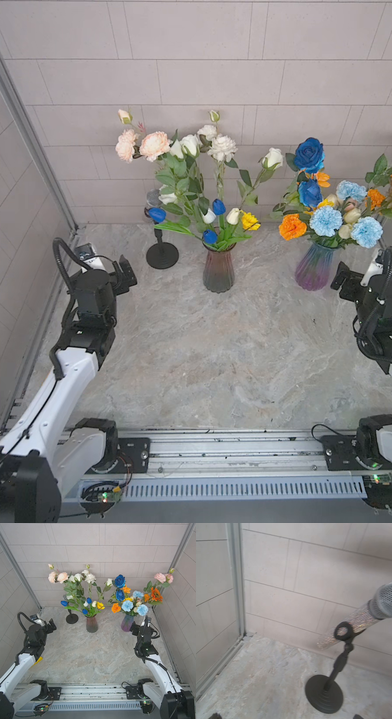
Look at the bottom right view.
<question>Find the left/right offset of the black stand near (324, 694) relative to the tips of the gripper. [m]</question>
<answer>0.11m to the right to line up with the black stand near (324, 694).</answer>
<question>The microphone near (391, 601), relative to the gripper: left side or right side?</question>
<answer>Looks like right.</answer>
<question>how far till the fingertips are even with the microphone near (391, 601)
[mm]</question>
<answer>Estimated 140mm.</answer>
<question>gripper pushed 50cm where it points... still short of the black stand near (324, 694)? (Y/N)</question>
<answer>N.</answer>
